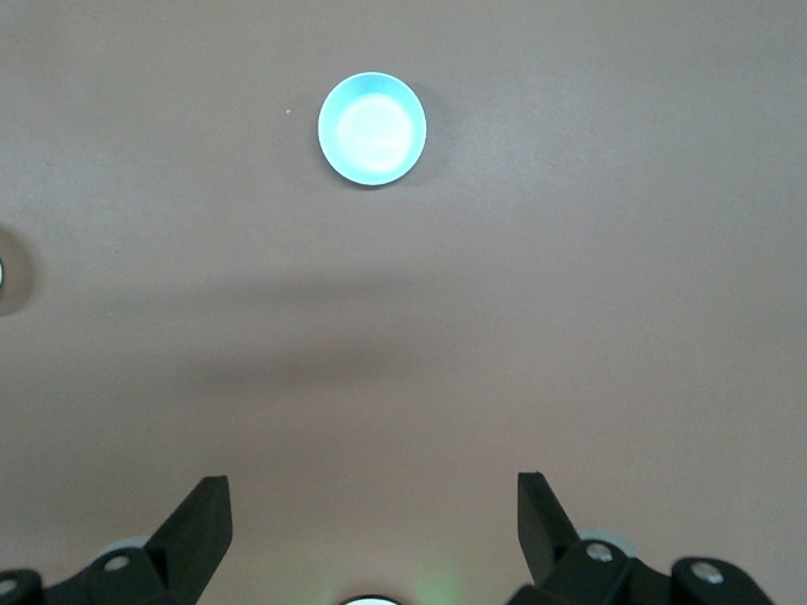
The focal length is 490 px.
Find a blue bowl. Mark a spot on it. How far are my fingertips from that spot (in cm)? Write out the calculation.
Where the fingertips would meet: pixel (374, 482), depth ≈ 16.4 cm
Blue bowl: pixel (371, 130), depth ≈ 57.6 cm
Forward = object depth − fingertip depth = 57.6 − 16.4 = 41.2 cm
Right of the fingertips ≈ -3.1 cm
Down from the fingertips ≈ -26.6 cm
Distance = √(forward² + right² + down²) = √(41.2² + (-3.1)² + (-26.6)²) = 49.1 cm
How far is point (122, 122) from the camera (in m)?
0.58
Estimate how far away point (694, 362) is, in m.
0.63
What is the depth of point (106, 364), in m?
0.64
